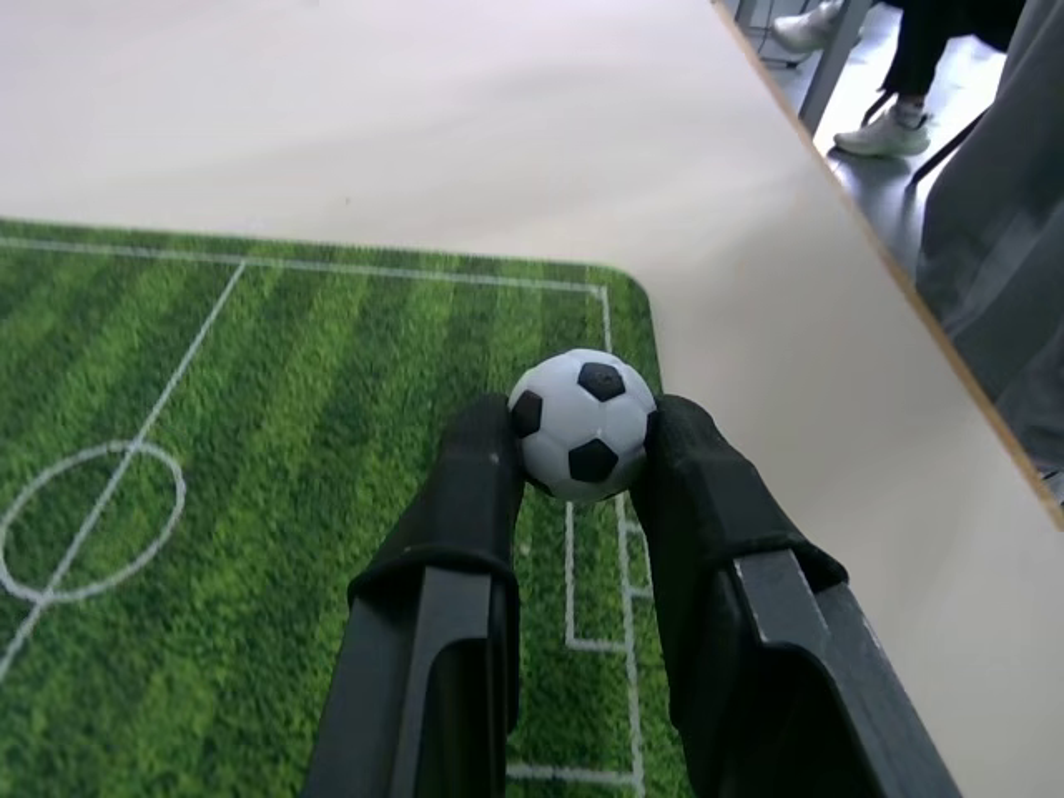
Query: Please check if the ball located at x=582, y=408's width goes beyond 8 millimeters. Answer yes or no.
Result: yes
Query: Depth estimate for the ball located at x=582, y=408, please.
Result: ~9 centimeters
